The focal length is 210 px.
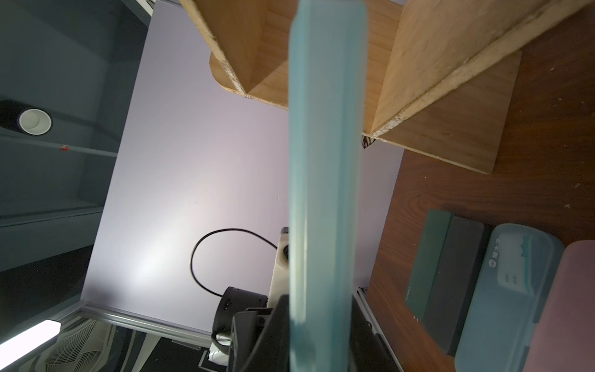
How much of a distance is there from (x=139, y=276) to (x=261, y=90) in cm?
78.4

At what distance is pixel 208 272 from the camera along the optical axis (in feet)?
2.39

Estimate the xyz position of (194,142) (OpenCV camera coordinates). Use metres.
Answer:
(-0.387, -0.144, 0.709)

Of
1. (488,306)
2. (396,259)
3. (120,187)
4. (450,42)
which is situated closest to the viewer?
(450,42)

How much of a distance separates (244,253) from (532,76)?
2.605 feet

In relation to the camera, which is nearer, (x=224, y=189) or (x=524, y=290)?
(x=524, y=290)

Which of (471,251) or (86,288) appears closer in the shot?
(471,251)

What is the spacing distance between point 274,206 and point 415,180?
0.45m

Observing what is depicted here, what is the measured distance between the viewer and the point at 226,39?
0.731 feet

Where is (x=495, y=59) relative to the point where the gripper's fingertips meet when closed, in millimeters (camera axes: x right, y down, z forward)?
(108, -120, 24)

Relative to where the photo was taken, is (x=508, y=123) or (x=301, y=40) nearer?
(x=301, y=40)

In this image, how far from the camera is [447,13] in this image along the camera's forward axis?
0.17 m

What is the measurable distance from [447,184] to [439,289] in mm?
203

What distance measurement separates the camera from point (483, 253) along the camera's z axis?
1.003 ft

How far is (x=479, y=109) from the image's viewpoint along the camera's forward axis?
0.33m

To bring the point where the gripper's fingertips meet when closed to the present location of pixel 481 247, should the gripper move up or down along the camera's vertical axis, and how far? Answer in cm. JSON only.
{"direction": "down", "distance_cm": 3.2}

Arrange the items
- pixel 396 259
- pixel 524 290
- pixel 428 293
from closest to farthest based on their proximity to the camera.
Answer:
1. pixel 524 290
2. pixel 428 293
3. pixel 396 259

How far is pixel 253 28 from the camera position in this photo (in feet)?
0.94

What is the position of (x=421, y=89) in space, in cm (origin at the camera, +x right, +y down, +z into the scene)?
(10.2, -8.2, 18.6)

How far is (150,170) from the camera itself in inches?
27.91

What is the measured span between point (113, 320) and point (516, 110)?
46.40 inches

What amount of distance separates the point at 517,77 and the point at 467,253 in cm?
28.1

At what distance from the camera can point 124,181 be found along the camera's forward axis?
2.323 ft

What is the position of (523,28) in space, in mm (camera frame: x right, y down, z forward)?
(105, -72, 100)

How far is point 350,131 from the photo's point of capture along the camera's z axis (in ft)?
0.17

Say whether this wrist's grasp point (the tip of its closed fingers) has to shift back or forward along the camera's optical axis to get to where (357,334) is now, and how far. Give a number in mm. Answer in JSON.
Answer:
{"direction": "back", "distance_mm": 25}

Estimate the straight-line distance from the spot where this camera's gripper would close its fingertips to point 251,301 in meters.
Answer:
0.22
